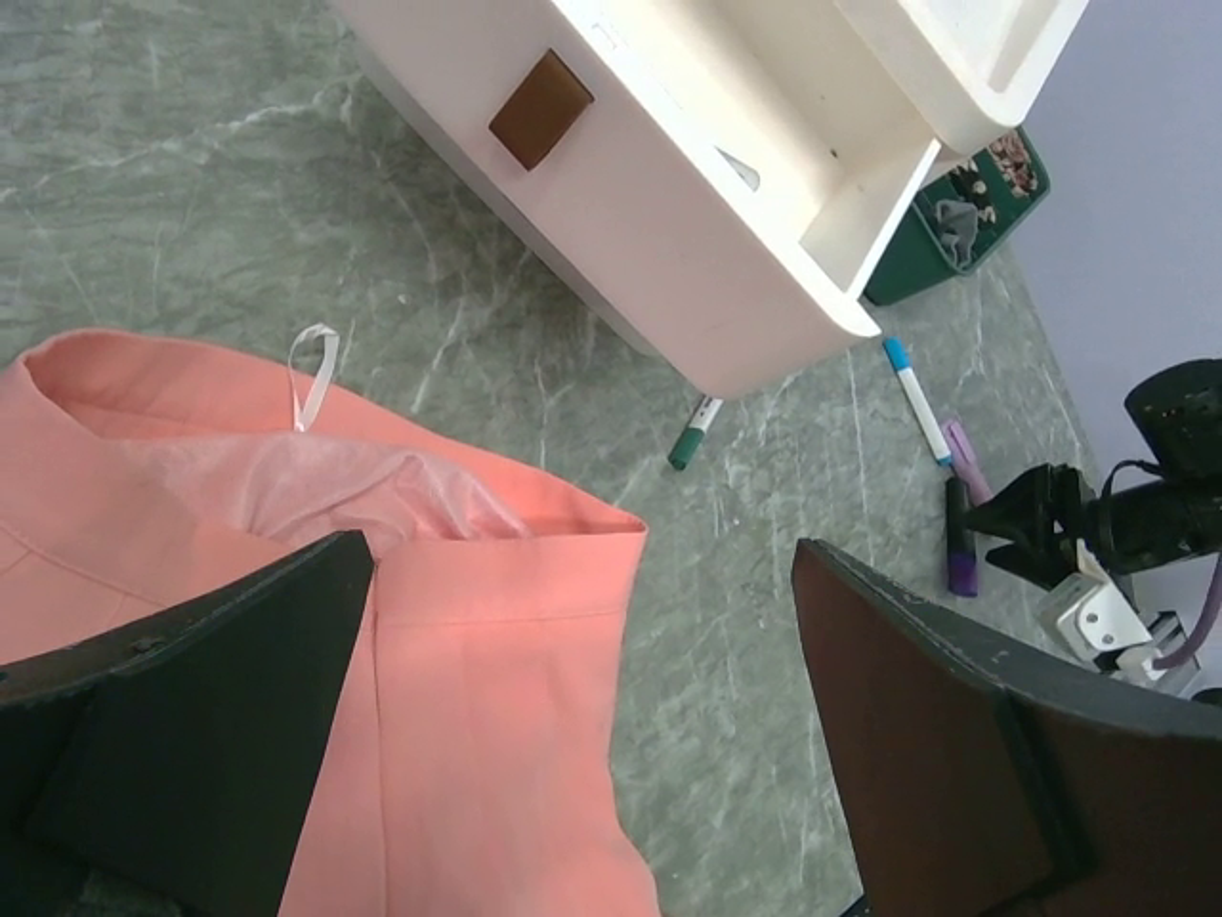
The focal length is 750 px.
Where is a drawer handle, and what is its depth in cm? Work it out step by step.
Location: (545, 106)
Edge pixels: (516, 90), (566, 132)
Apparent size = √((566 - 516)² + (132 - 90)²) = 65 px
True size ≈ 2.1 cm
Distance from the camera = focal length · true size / apparent size = 750 · 2.1 / 65 = 24.2 cm
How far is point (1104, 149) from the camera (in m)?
0.820
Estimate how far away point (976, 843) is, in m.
0.076
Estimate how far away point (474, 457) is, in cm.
39.7
